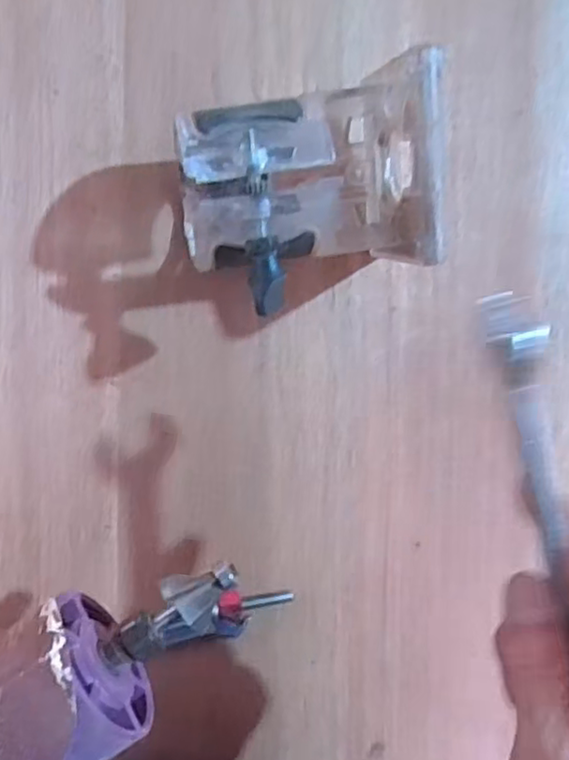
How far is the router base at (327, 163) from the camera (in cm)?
30.0
